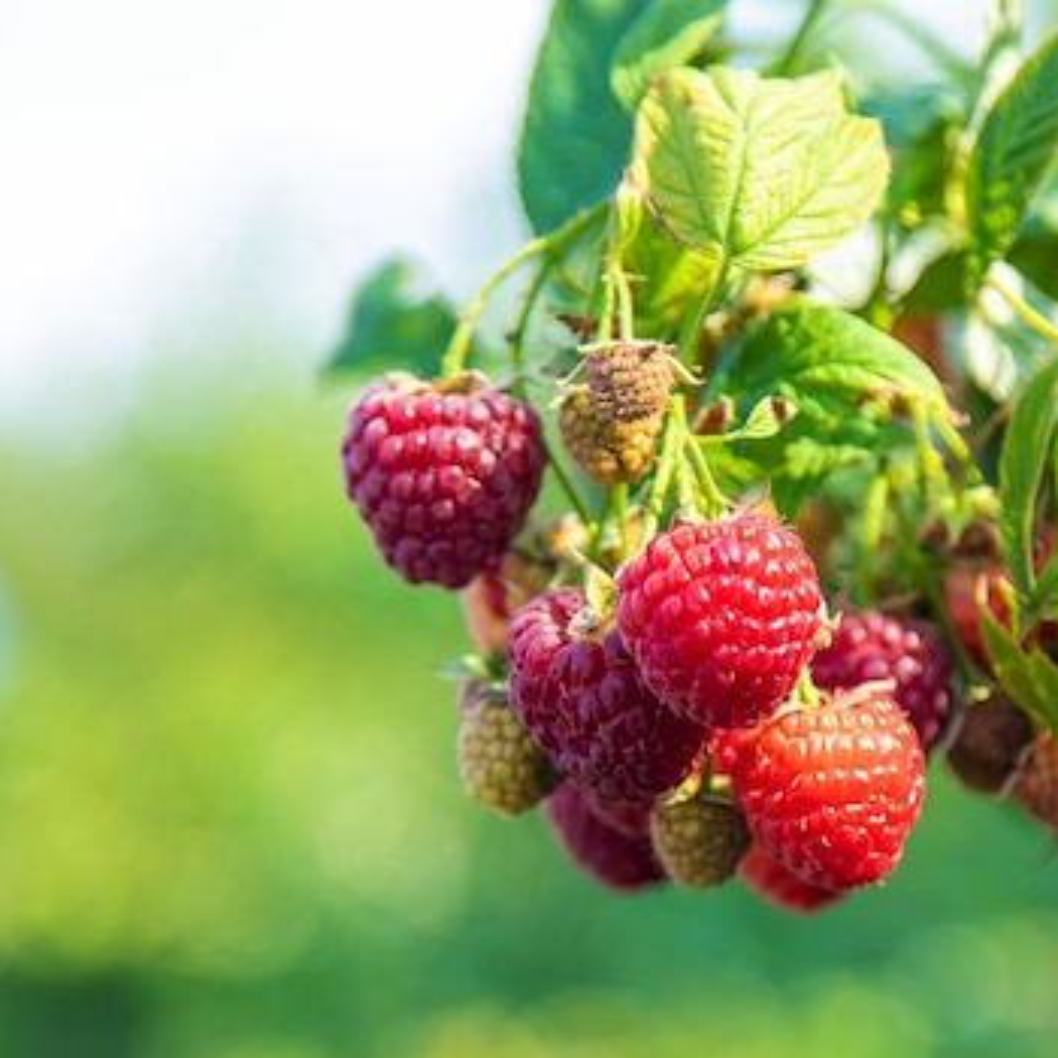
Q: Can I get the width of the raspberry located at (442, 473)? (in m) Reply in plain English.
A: In reality, the raspberry located at (442, 473) is 0.022 m wide.
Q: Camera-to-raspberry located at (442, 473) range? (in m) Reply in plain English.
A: The camera sees the raspberry located at (442, 473) at a depth of 0.341 m.
